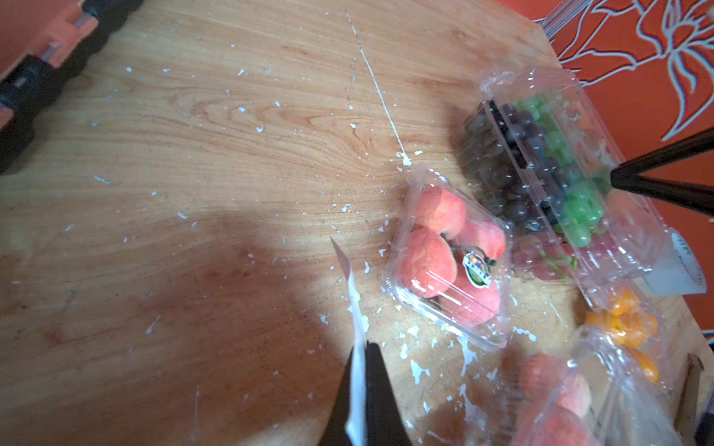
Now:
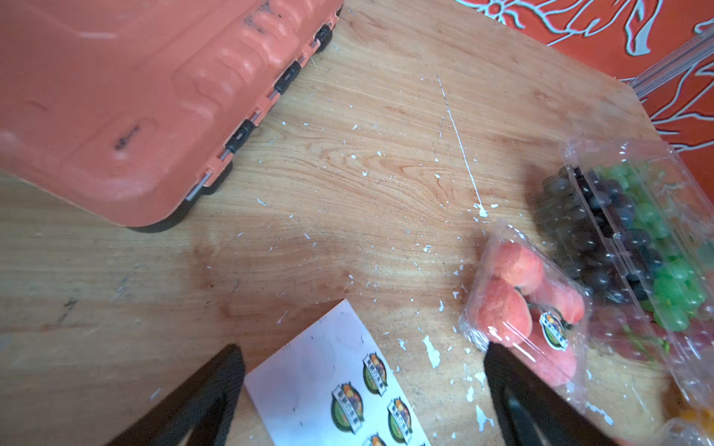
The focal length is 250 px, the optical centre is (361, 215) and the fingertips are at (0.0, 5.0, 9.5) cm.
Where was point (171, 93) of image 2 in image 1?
out of view
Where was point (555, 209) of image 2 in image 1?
[476, 147]
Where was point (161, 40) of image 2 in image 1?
out of view
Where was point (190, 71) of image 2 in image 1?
out of view
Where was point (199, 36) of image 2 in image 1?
out of view
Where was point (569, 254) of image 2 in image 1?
[491, 191]
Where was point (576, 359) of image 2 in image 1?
[500, 293]
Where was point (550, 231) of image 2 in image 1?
[473, 172]
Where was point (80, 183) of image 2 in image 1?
out of view
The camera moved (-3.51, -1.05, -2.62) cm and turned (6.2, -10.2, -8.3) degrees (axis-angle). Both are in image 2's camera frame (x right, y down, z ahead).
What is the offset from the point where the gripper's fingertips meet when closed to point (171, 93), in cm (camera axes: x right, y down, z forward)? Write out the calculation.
Same point in image 1: out of view, so can't triangulate
Estimated depth ≈ 12.4 cm
Right of the camera ≈ -9.4 cm
Down from the camera ≈ -5.7 cm
From the fingertips = (right, down, depth) − fingertips = (-9.4, -5.7, 12.4) − (0.0, 5.0, 9.5) = (-9.4, -10.7, 2.9) cm
Is that point where the fingertips would close? no
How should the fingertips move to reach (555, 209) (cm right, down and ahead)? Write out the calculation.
Same point in image 1: (476, 147)
Lens distortion: small, but non-square pixels can throw off triangulation
Estimated depth ≈ 25.5 cm
Right of the camera = (x − centre x) × depth ÷ focal length = (555 − 361) × 25.5 ÷ 250 = 19.8 cm
Down from the camera = (y − centre y) × depth ÷ focal length = (209 − 215) × 25.5 ÷ 250 = -0.6 cm
From the fingertips = (right, down, depth) − fingertips = (19.8, -0.6, 25.5) − (0.0, 5.0, 9.5) = (19.8, -5.6, 16.0) cm
Is that point where the fingertips would close? no
